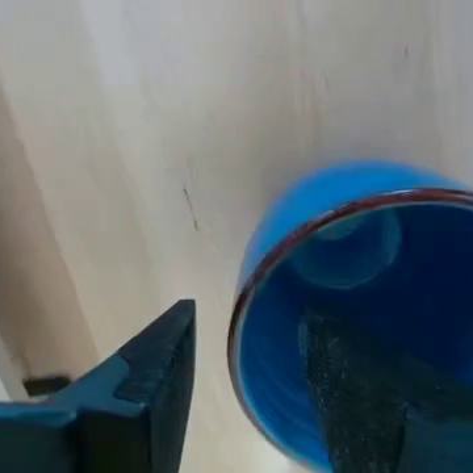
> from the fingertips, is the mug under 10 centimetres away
Yep.
